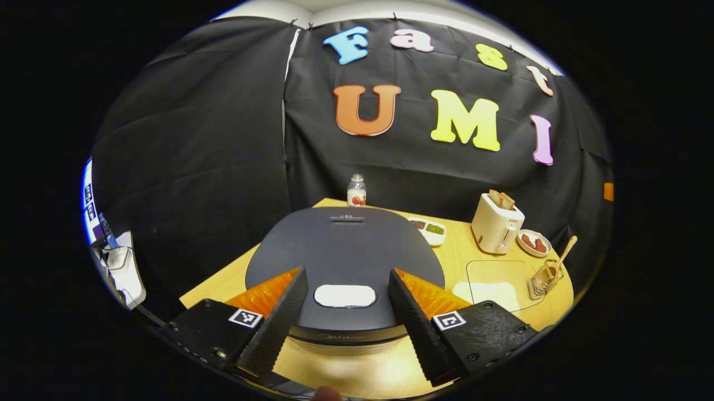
* **nearer the camera, pixel [270, 293] or pixel [444, 248]:** Pixel [270, 293]
* **pixel [395, 93] distance from viewpoint:** 25.1 inches
* **depth at pixel [222, 111]:** 19.3 inches
* **pixel [222, 111] → pixel [444, 248] length:** 39.6 inches
* **estimated depth of pixel [464, 135]:** 23.9 inches
* **pixel [364, 163] z distance from camera:** 30.4 inches
* **Distance (pixel [270, 293], pixel [363, 102]):** 33.0 inches
* **pixel [363, 102] z distance from camera:** 27.3 inches
